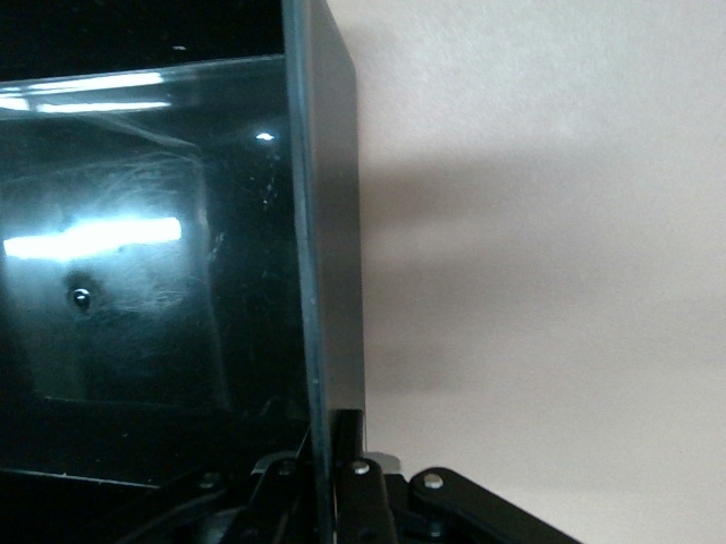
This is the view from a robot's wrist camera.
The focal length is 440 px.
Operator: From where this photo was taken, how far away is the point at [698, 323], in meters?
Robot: 0.213 m
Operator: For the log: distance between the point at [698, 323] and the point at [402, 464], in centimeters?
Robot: 17.6 cm
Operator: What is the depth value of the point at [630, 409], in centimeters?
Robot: 23.2 cm
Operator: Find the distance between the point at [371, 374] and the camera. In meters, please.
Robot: 0.251 m
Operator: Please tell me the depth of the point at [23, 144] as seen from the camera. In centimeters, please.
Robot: 23.7 cm
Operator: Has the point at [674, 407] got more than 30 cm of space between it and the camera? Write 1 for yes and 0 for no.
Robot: 0
